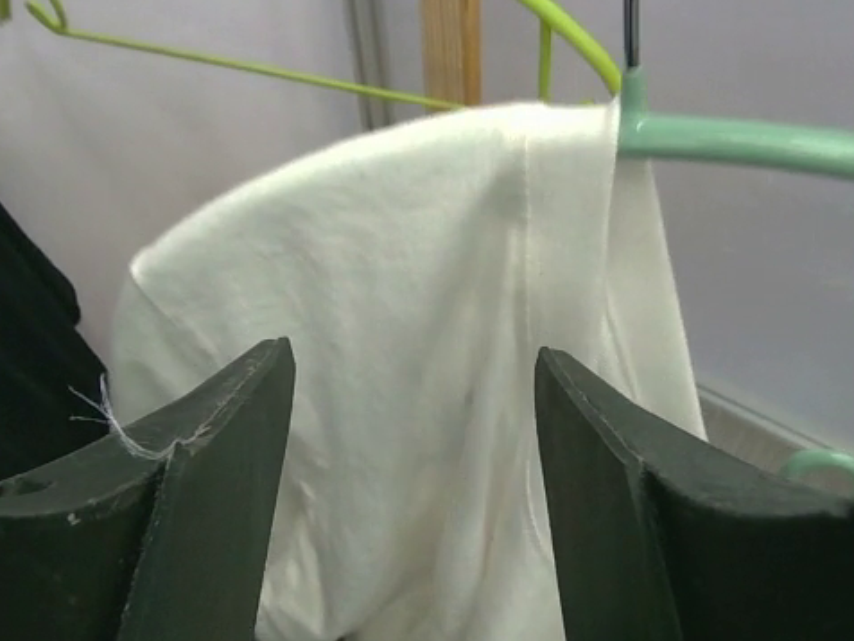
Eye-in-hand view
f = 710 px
The t-shirt at 422,259 is located 4 centimetres from the end effector's fingertips.
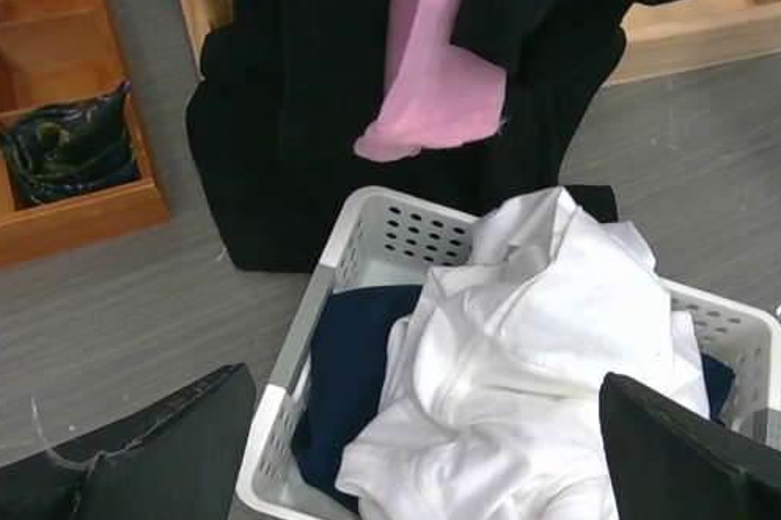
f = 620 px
The white t-shirt at 528,390 is located 18 centimetres from the end effector's fingertips.
